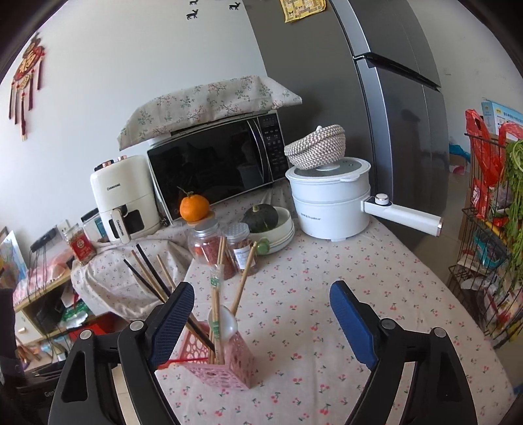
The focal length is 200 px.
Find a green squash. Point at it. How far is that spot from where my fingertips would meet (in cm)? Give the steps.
Where the fingertips would meet: at (264, 285), depth ≈ 12.9 cm
Green squash: at (260, 217), depth ≈ 51.9 cm
Ahead = object depth − fingertip depth = 51.9 − 12.9 = 39.0 cm
Right of the fingertips ≈ -0.7 cm
Down from the fingertips ≈ -6.9 cm
Distance = √(ahead² + right² + down²) = √(39.0² + (-0.7)² + (-6.9)²) = 39.6 cm
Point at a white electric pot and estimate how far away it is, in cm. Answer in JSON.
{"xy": [335, 202], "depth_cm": 44.5}
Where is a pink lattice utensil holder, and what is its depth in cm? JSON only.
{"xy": [233, 375], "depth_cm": 20.3}
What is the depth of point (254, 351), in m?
0.296
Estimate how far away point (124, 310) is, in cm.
56.9
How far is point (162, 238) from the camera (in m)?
0.615
